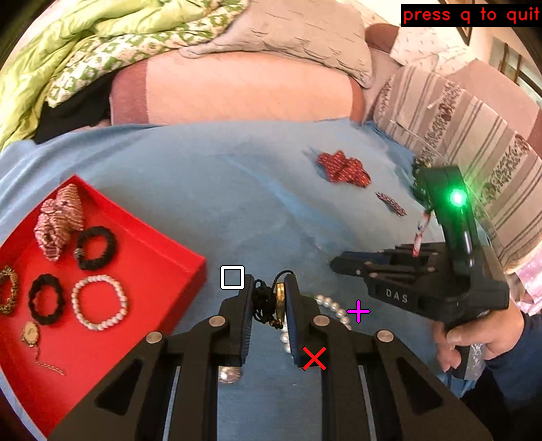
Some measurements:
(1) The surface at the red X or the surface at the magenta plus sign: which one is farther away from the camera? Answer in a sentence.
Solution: Of the surface at the red X and the surface at the magenta plus sign, the one sitting further away is the surface at the magenta plus sign.
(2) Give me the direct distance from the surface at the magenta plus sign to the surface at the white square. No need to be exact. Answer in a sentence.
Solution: The Euclidean distance from the surface at the magenta plus sign to the surface at the white square measures 5 inches.
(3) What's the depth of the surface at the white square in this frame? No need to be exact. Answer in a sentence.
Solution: The surface at the white square sits 7 inches from the camera.
